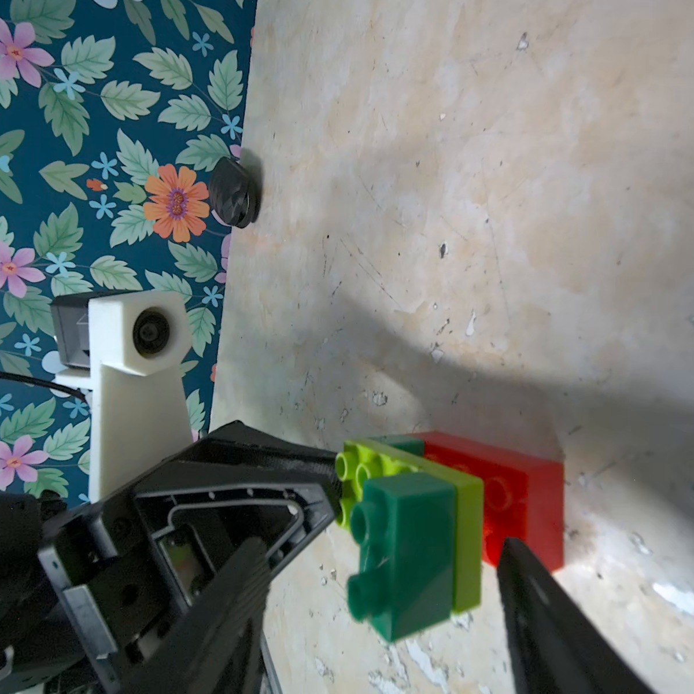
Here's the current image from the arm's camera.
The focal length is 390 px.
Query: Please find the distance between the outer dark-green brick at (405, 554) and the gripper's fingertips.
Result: 1.0 cm
